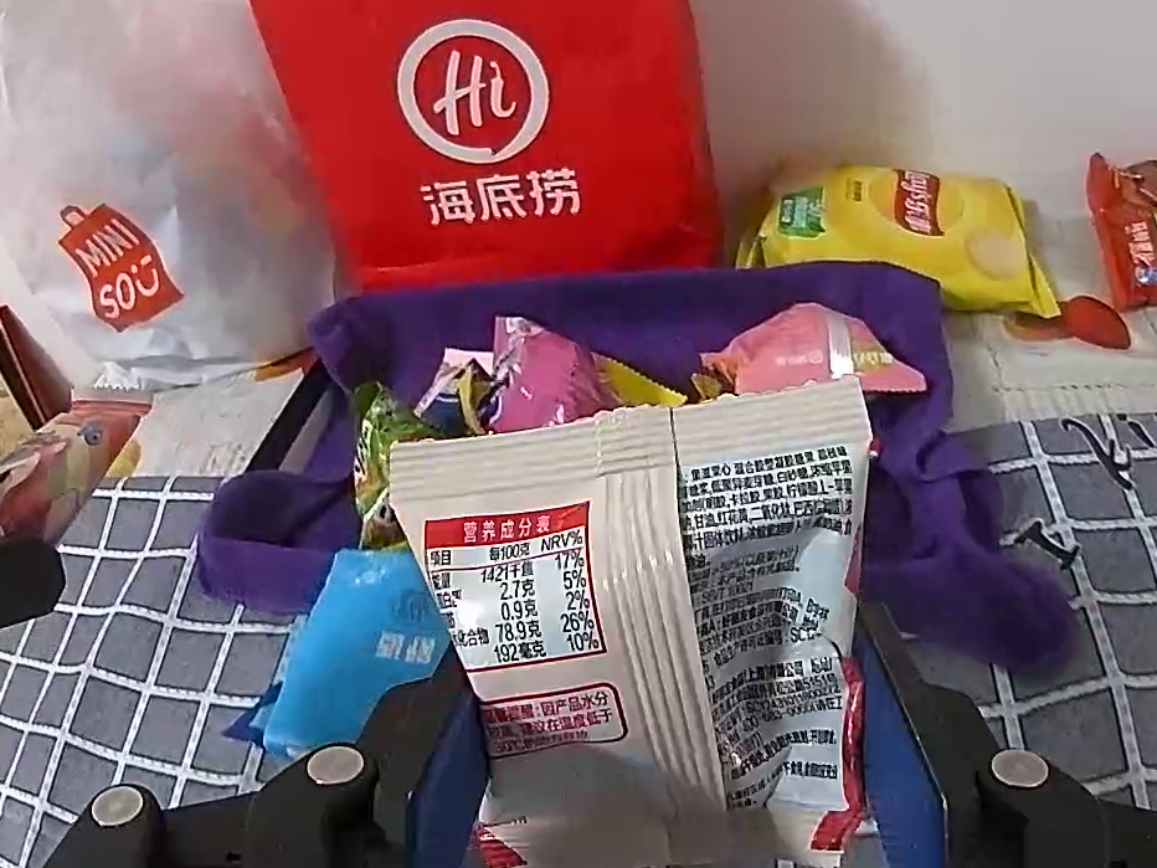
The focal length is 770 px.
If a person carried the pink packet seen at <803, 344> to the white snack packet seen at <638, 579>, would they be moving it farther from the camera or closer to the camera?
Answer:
Closer
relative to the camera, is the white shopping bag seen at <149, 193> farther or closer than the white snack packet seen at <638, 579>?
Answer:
Farther
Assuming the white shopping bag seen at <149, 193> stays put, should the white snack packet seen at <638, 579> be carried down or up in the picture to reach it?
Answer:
Up
